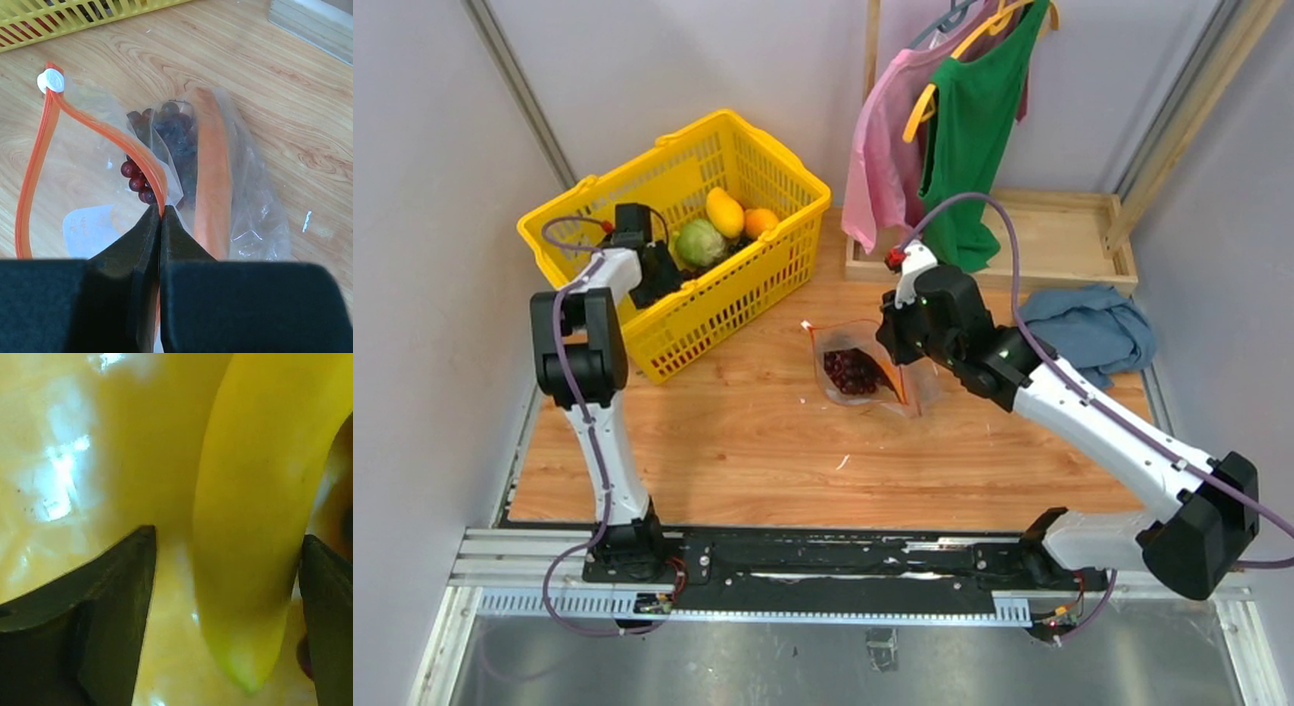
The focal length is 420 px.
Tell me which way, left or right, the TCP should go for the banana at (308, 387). right
